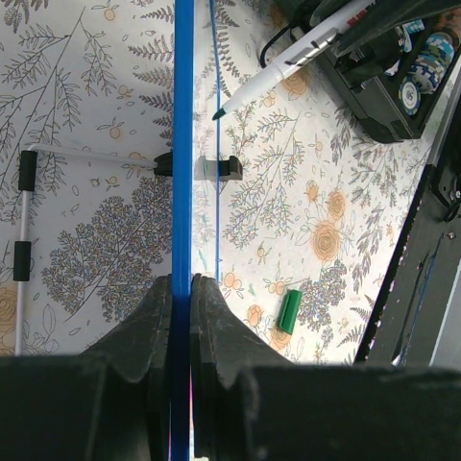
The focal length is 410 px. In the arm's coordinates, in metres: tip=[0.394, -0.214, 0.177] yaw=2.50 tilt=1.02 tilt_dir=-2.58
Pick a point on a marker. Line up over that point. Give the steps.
Marker: pixel (308, 47)
Spot straight below the gripper: (71, 269)
Offset right in the image ≈ 0.054 m
Offset up in the image ≈ 0.099 m
Image right, in the arm's axes = (cos(yaw), sin(yaw)) = (cos(2.50), sin(2.50)) = (-0.801, 0.598)
Image up, in the arm's axes = (-sin(yaw), cos(yaw)) = (-0.598, -0.801)
Move = offset right · image right + offset up · image up = 0.054 · (-0.801, 0.598) + 0.099 · (-0.598, -0.801) = (-0.102, -0.047) m
Goal = tip + move = (0.394, -0.214) + (-0.102, -0.047) = (0.292, -0.261) m
Distance to move = √((-0.102)² + (-0.047)²) = 0.112 m
Lined up before the move (within 0.02 m)? 0.112 ≥ 0.02, so no
